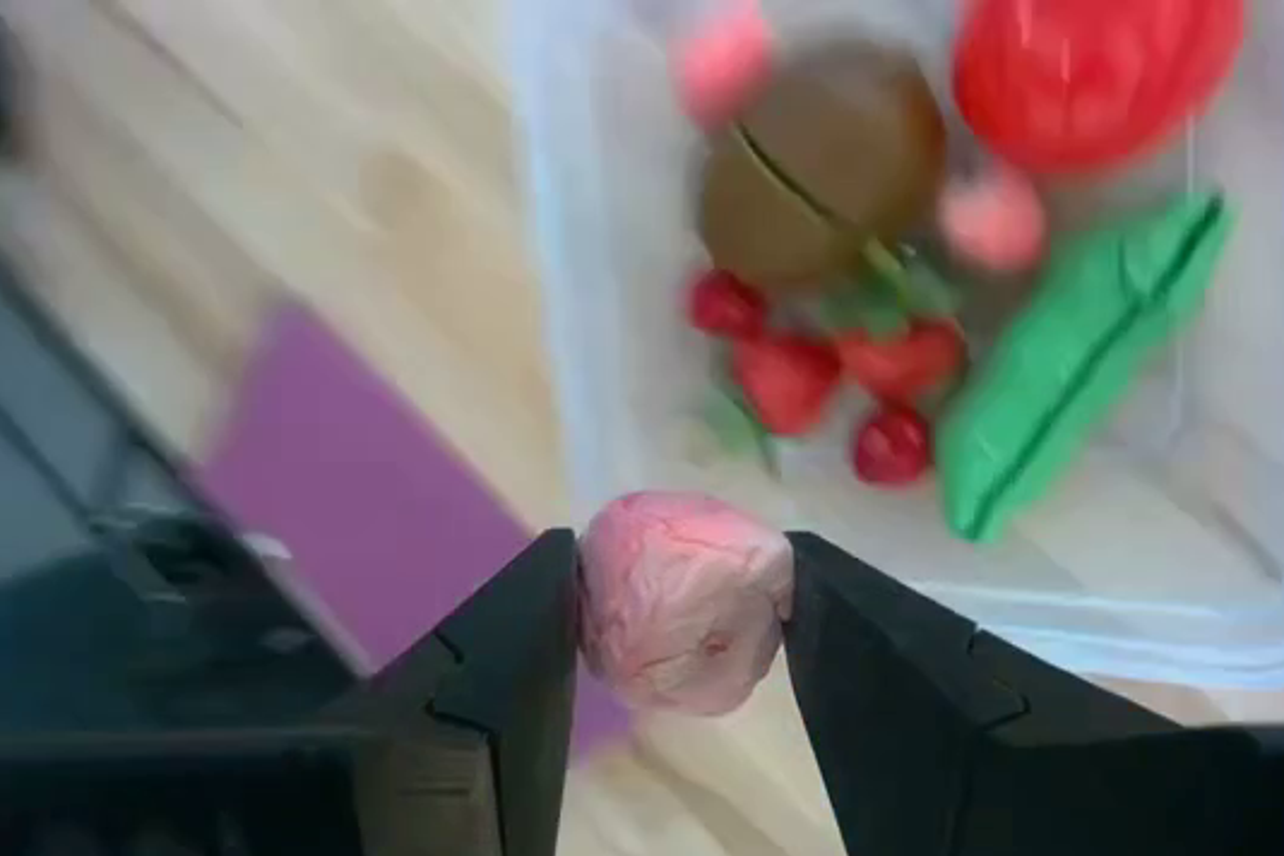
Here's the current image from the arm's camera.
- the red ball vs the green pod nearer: red ball
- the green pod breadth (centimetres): 3.0
